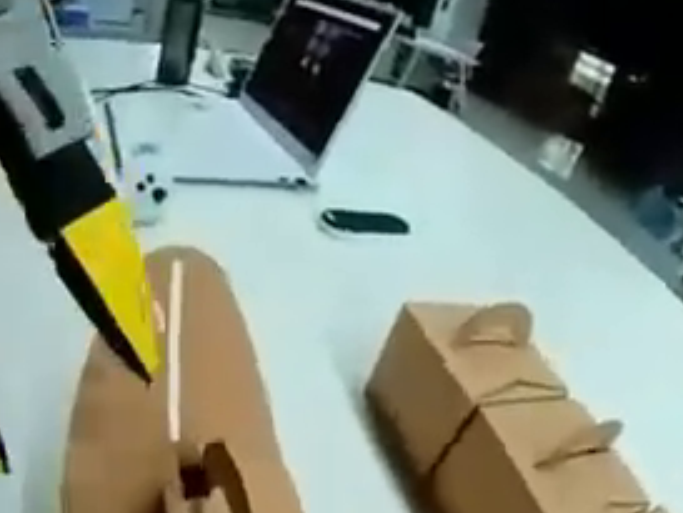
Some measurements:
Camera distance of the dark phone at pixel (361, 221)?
0.625 meters

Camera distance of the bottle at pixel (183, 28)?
0.957 meters

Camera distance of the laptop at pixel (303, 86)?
0.742 meters

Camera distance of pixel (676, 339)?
0.706 meters

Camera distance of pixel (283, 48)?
0.823 meters

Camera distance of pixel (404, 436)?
0.342 meters

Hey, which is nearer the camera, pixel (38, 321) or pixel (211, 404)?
Pixel (211, 404)

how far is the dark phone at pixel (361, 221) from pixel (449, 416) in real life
0.351 meters

